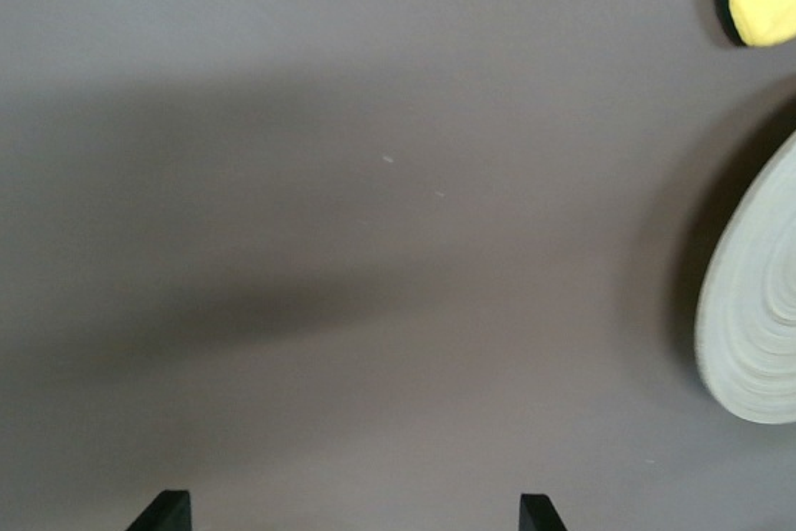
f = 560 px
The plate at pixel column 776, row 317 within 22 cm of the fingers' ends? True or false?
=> False.
